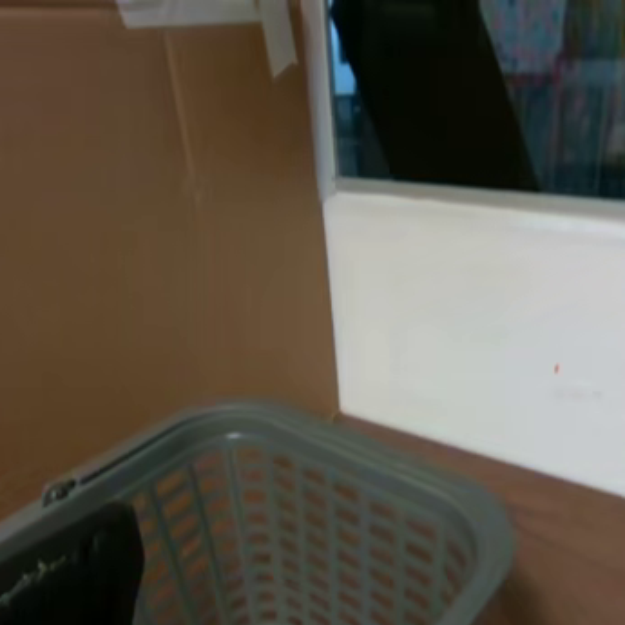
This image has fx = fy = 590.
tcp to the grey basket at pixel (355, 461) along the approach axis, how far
28.5 cm

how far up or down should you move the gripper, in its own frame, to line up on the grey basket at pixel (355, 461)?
Down: 21.4 cm

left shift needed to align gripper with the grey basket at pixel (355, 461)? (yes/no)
Yes

